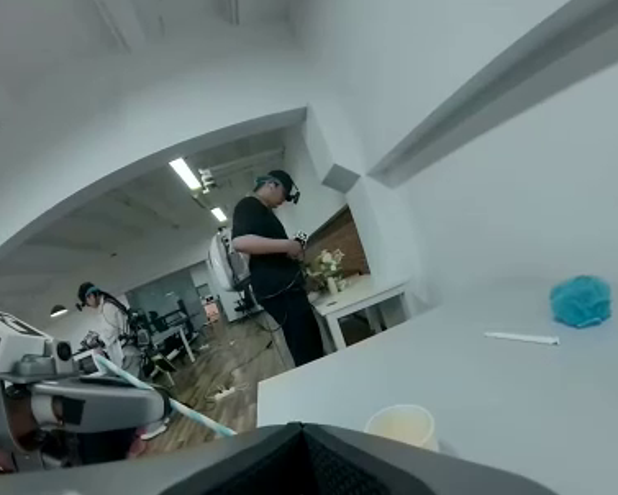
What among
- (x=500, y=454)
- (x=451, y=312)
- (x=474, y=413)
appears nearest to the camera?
(x=500, y=454)

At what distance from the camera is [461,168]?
3.569ft

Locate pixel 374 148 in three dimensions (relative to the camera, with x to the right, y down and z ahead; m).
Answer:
(0.394, -0.615, 1.504)

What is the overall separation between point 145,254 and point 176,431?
438.1 cm

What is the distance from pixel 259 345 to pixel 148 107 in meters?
3.40

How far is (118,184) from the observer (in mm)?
1660

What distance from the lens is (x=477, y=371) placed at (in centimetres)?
37.2

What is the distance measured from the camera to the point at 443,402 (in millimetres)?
330

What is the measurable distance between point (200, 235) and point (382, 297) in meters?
4.75

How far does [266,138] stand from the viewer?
12.641 feet

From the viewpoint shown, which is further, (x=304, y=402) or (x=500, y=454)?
(x=304, y=402)

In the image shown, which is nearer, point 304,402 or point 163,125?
point 304,402

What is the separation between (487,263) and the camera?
1.06m

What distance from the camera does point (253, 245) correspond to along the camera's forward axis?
133.7 cm

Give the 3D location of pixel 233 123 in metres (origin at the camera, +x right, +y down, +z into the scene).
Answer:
(-0.514, -0.881, 1.686)

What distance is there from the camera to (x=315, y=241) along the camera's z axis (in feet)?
13.05

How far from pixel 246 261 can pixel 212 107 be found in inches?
46.40

